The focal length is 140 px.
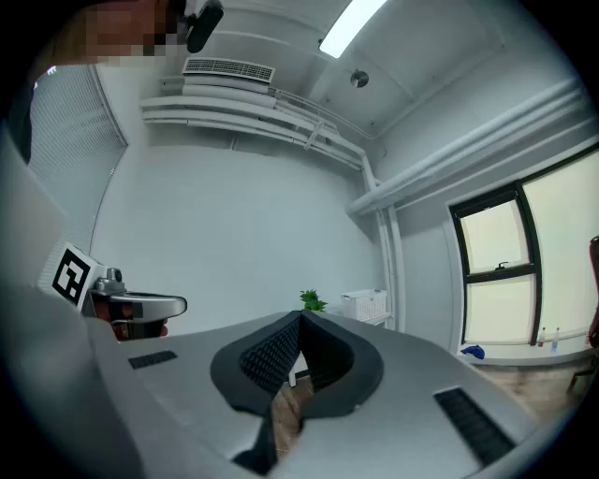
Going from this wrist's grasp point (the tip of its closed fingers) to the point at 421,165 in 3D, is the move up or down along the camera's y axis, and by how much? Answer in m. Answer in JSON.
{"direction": "up", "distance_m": 0.741}

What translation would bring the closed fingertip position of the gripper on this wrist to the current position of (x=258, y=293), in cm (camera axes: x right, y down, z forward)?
(-40.1, 46.0, 117.2)

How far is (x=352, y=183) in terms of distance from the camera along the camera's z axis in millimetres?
2236

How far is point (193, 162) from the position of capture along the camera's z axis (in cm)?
125.3

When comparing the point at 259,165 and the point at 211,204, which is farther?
the point at 259,165

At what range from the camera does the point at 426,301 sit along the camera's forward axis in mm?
1290

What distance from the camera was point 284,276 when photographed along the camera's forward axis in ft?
4.65

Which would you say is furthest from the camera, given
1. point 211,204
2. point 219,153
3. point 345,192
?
point 345,192

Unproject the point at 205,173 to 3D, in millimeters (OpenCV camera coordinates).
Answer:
(-1047, -723, 1292)

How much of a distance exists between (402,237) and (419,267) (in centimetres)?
45.1

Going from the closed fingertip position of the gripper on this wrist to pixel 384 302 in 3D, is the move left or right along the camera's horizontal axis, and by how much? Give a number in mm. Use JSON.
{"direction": "right", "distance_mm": 727}

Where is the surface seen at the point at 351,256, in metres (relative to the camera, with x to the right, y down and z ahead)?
(0.675, 0.231, 1.851)

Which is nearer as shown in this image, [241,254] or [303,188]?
[241,254]

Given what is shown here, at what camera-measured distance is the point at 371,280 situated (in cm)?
192.3

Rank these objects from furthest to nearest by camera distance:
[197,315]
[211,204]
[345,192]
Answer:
1. [345,192]
2. [211,204]
3. [197,315]

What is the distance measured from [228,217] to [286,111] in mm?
1333

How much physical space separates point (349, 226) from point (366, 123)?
5.654 feet

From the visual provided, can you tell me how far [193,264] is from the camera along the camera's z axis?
108.7 centimetres

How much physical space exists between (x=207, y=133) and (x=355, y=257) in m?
2.60

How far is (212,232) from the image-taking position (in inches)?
48.20

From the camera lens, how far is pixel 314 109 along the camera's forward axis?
4.925ft

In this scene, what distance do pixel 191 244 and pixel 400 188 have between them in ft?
7.18

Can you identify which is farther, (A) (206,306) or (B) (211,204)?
(B) (211,204)

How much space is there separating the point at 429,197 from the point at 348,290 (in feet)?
5.07

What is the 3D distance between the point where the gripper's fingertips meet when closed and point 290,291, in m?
1.39

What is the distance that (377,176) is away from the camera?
184.5 centimetres

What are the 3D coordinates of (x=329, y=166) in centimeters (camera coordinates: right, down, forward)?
(45.6, -118.5, 210.5)
